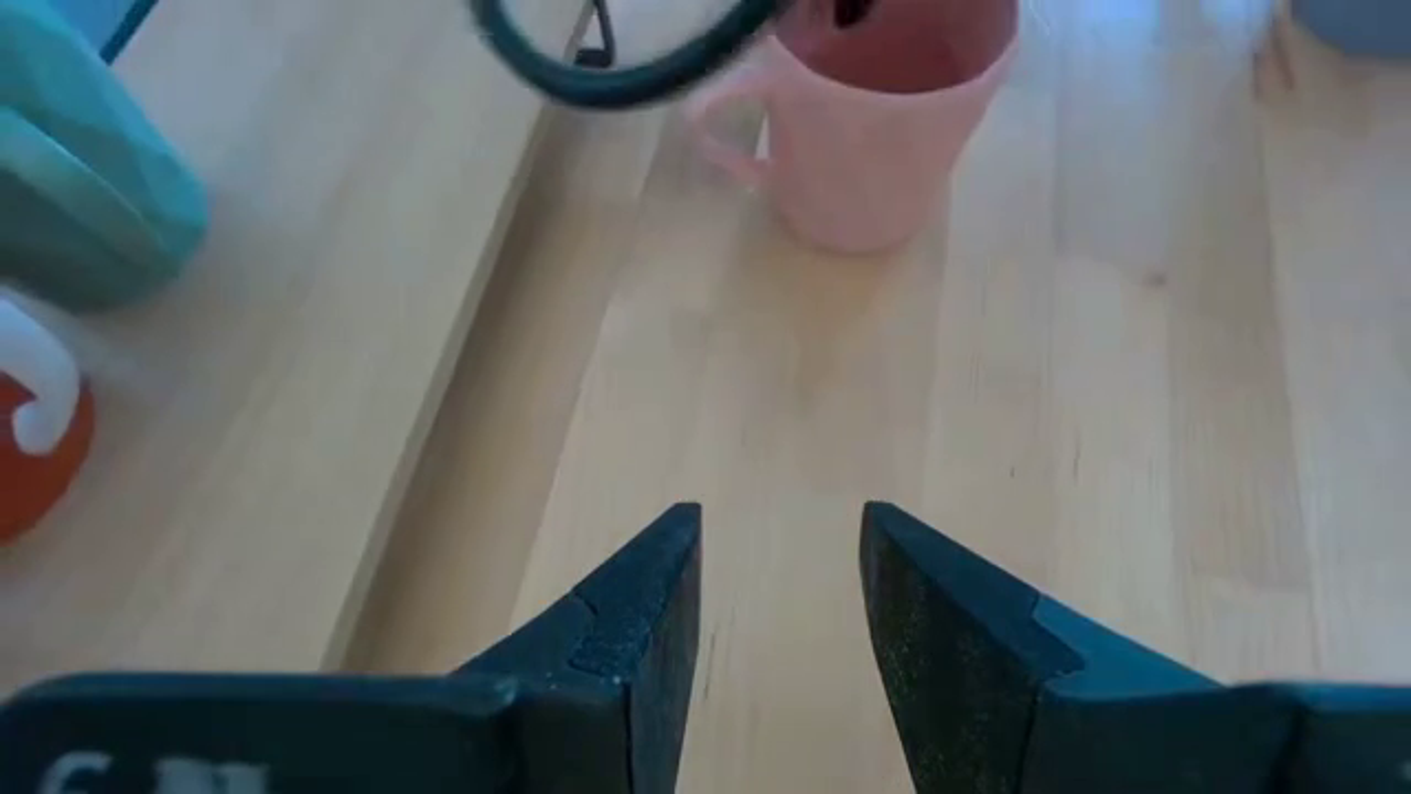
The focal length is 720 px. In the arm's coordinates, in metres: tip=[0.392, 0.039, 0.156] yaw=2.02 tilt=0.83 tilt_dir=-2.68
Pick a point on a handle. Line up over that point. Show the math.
Handle: pixel (36, 362)
Where the gripper would land: (751, 665)
Offset right in the image ≈ -0.182 m
Offset up in the image ≈ 0.059 m
Image right, in the arm's axes = (cos(yaw), sin(yaw)) = (cos(2.02), sin(2.02)) = (-0.434, 0.901)
Image up, in the arm's axes = (-sin(yaw), cos(yaw)) = (-0.901, -0.434)
Move = offset right * image right + offset up * image up = -0.182 * (-0.434, 0.901) + 0.059 * (-0.901, -0.434) = (0.026, -0.190) m
Target = tip + move = (0.392, 0.039) + (0.026, -0.190) = (0.418, -0.151) m
Length of the move = sqrt(0.026^2 + (-0.190)^2) = 0.192 m
Lined up to begin with (within 0.02 m)? 0.192 >= 0.02, so no
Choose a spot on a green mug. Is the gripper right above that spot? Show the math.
Green mug: pixel (100, 190)
Where the gripper would land: (751, 665)
Offset right in the image ≈ -0.189 m
Offset up in the image ≈ 0.117 m
Image right, in the arm's axes = (cos(yaw), sin(yaw)) = (cos(2.02), sin(2.02)) = (-0.434, 0.901)
Image up, in the arm's axes = (-sin(yaw), cos(yaw)) = (-0.901, -0.434)
Move = offset right * image right + offset up * image up = -0.189 * (-0.434, 0.901) + 0.117 * (-0.901, -0.434) = (-0.023, -0.221) m
Target = tip + move = (0.392, 0.039) + (-0.023, -0.221) = (0.369, -0.182) m
Length of the move = sqrt((-0.023)^2 + (-0.221)^2) = 0.222 m
Lined up (within 0.02 m)? 0.222 >= 0.02, so no
